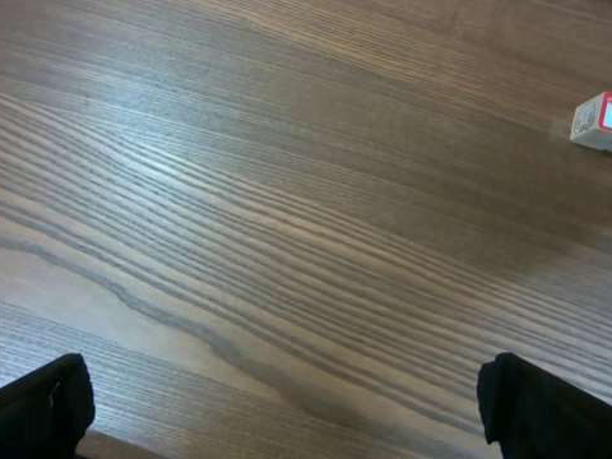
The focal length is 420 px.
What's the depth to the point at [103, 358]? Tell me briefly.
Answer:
It's roughly 12 in from the lens.
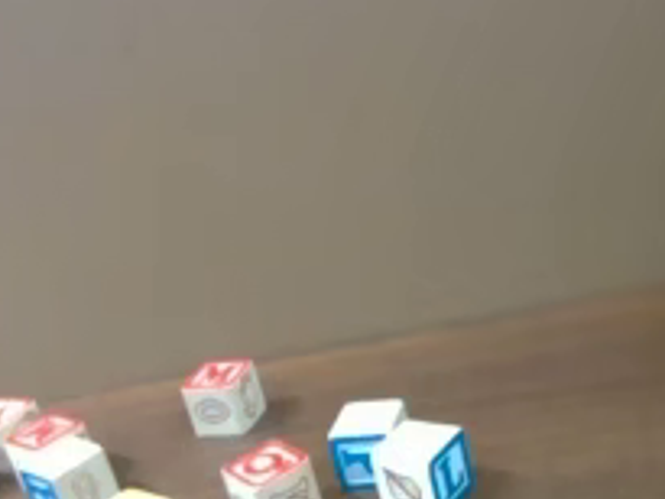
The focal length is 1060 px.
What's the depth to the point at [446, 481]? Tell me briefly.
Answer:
It's roughly 17 in from the lens.
